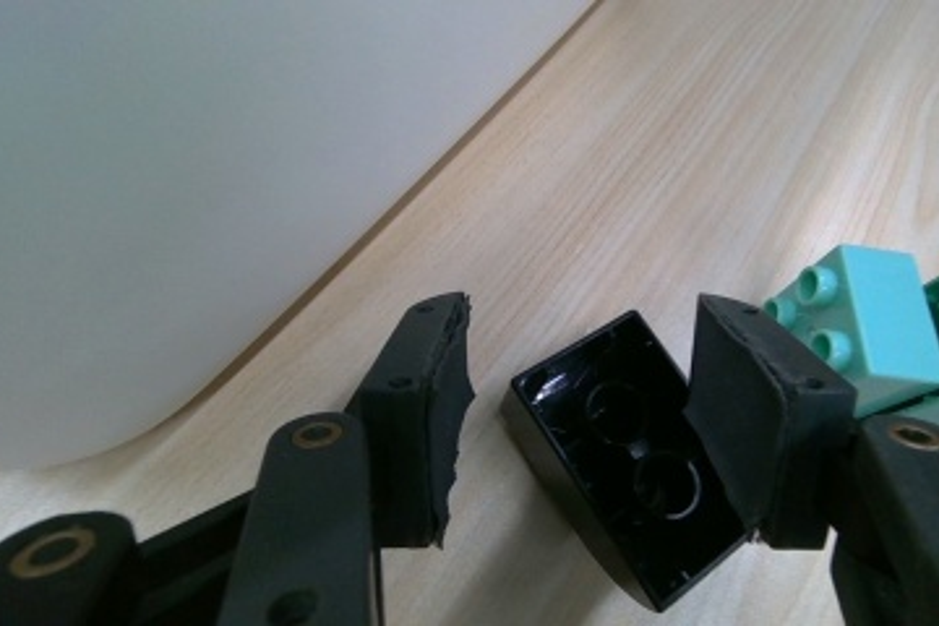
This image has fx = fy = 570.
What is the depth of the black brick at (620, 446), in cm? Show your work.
Actual size ≈ 4.3 cm
Edges: (564, 351), (699, 577)
Apparent size = sqrt((699 - 564)^2 + (577 - 351)^2) = 263 px
Distance from the camera = focal length * actual size / apparent size = 570 * 4.3 / 263 = 9.3 cm
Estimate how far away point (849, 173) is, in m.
0.18
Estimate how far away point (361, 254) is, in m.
0.14
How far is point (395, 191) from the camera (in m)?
0.13
